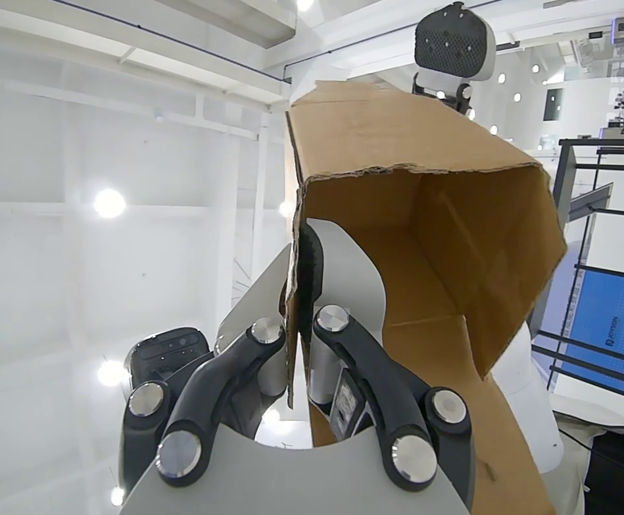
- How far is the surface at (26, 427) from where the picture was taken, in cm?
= 414.5
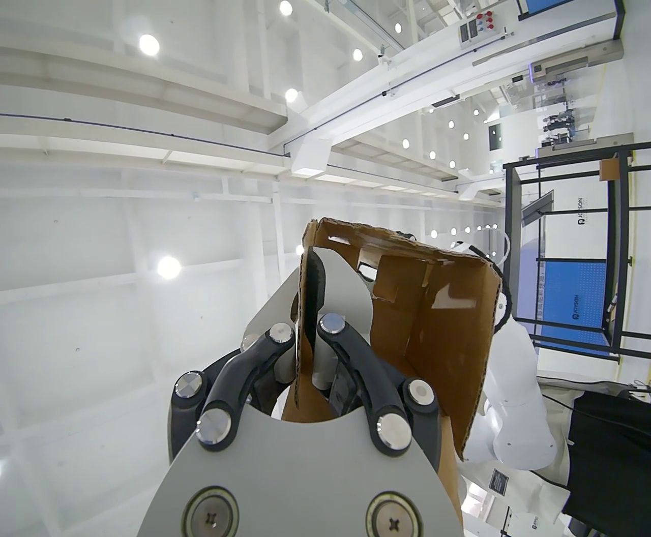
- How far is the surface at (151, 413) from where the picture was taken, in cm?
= 423.6
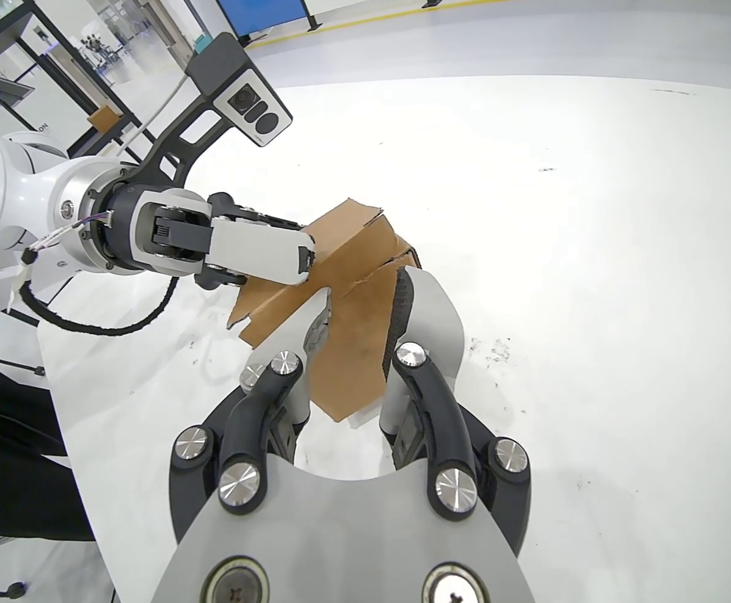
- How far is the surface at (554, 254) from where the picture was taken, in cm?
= 19.9
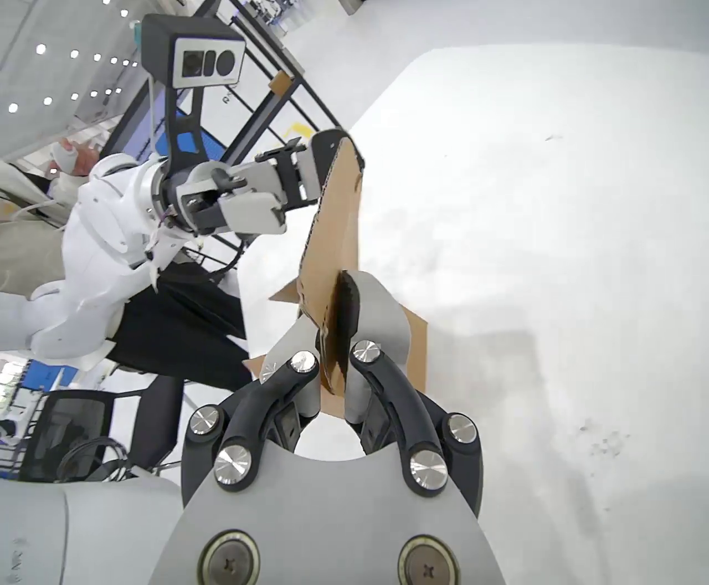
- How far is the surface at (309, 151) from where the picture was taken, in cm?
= 20.3
